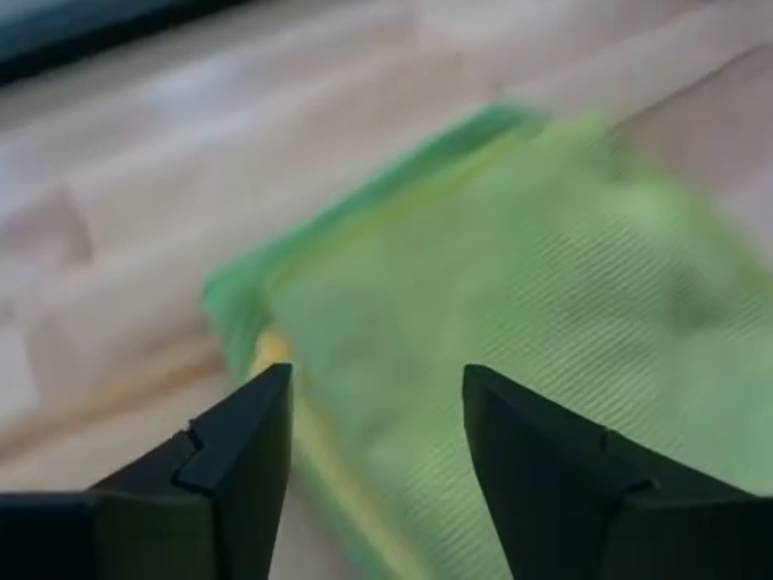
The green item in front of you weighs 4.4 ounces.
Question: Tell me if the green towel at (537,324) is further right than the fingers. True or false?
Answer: True.

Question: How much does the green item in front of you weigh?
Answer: It weighs 4.4 ounces.

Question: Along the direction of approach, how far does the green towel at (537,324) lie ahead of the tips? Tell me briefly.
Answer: 4.3 centimetres in the pointing direction.

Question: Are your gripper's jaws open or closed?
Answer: Open, with a gap between them

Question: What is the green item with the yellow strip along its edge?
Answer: It is a piece of cloth, like a towel.

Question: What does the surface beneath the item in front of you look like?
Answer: It is a light, wood-look surface.

